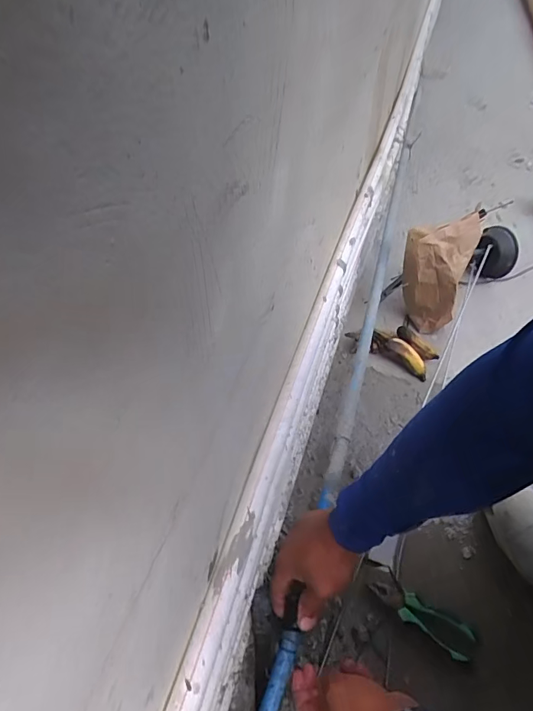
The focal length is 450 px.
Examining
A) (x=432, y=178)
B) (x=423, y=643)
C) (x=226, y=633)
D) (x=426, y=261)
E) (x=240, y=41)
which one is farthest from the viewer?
(x=432, y=178)

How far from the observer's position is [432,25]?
2.079m

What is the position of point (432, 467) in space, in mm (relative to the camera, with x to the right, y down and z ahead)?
(164, 110, 441)

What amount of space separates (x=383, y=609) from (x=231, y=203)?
612 millimetres

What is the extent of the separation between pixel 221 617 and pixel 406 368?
633 mm

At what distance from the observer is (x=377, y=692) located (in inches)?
17.32

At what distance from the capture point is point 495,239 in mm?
1026

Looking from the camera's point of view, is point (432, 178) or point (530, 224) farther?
point (432, 178)

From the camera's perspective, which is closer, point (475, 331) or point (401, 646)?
point (401, 646)

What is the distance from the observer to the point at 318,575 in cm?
50.6

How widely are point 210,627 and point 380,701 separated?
196 mm

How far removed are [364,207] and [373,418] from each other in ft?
1.291

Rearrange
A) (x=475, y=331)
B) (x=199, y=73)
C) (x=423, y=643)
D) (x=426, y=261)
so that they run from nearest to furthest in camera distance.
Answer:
(x=199, y=73)
(x=423, y=643)
(x=426, y=261)
(x=475, y=331)

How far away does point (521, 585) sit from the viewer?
0.627 metres

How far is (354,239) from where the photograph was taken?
0.753 m

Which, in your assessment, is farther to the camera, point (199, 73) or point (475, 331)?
point (475, 331)

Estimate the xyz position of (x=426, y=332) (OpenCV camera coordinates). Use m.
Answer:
(0.344, -0.049, 0.957)

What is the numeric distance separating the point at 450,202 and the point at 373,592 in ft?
3.609

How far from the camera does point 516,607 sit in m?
0.609

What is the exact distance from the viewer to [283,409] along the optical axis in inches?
20.23

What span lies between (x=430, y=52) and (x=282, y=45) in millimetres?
2234

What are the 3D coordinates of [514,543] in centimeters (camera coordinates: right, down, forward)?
(35.2, 26.7, 63.4)

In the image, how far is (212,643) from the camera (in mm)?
371
